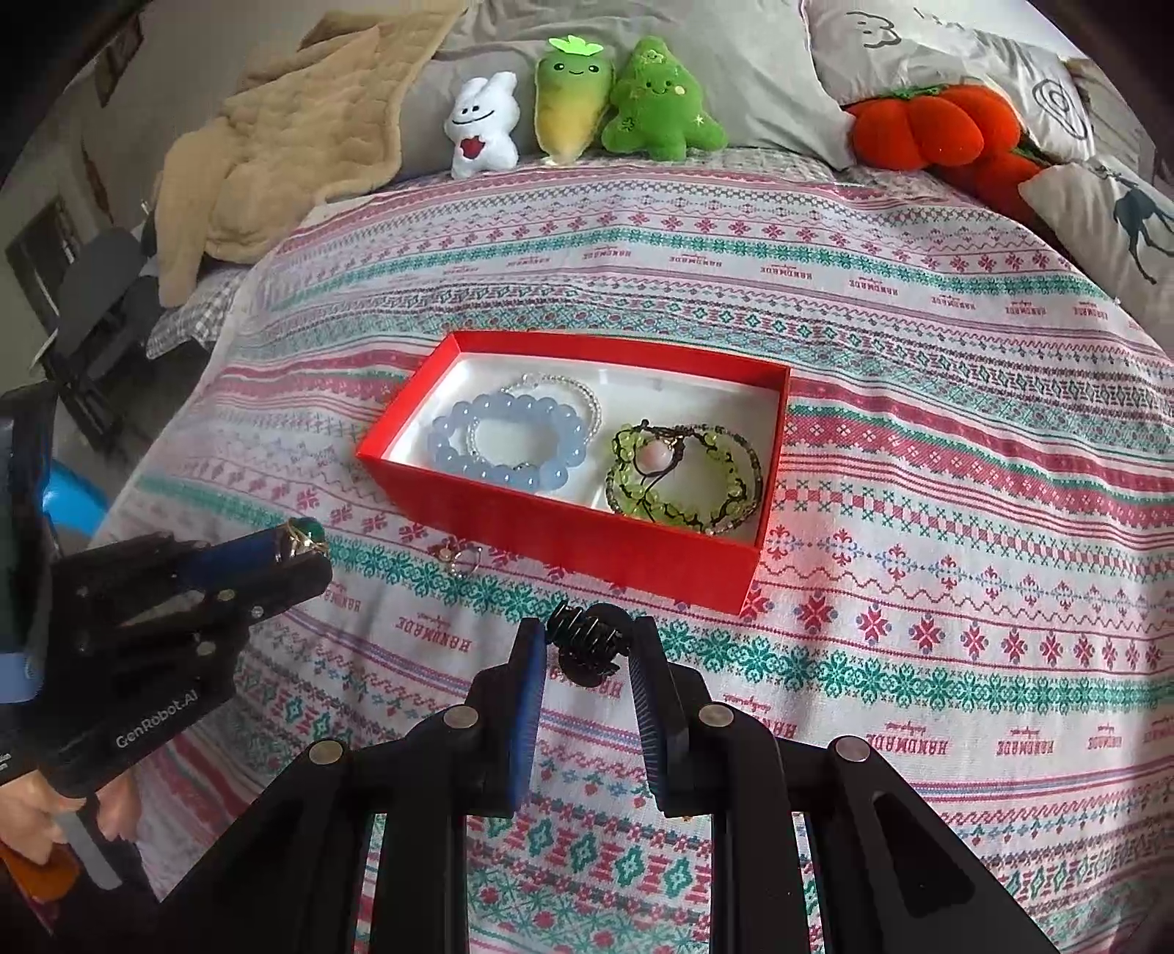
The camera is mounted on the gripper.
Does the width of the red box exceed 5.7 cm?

Yes

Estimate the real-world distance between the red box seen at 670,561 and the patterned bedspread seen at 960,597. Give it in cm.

14.3 cm

